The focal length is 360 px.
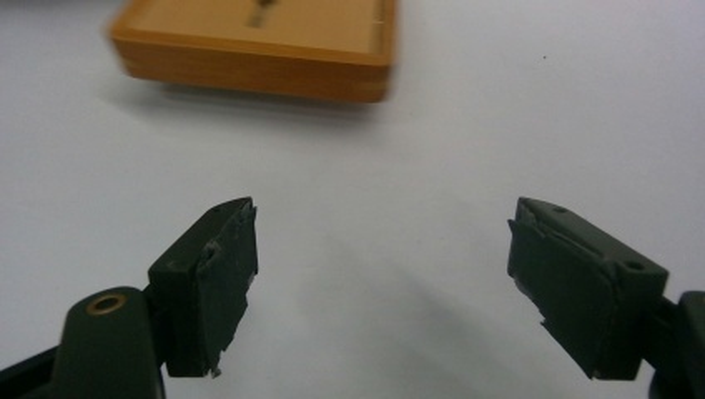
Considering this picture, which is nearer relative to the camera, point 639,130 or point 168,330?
point 168,330

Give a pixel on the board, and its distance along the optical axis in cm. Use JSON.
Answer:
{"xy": [256, 50], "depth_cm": 15.1}

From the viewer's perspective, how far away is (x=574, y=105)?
19.4 centimetres

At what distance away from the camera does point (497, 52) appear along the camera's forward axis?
217 millimetres

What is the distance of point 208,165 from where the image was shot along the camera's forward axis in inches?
6.09

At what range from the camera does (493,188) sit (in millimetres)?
158

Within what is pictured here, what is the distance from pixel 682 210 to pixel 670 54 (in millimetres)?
135

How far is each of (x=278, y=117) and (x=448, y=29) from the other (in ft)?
0.429

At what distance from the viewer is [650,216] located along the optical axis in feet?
0.509

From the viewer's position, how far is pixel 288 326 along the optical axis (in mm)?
119

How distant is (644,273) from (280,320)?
99 mm

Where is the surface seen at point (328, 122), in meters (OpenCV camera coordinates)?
(-0.011, -0.037, 0.174)

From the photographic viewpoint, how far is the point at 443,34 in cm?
22.5

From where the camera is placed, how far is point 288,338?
0.117 meters

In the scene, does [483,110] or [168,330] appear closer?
[168,330]

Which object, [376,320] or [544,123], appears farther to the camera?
[544,123]

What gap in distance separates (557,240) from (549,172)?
0.103 meters

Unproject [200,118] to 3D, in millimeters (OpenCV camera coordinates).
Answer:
(-71, -38, 170)
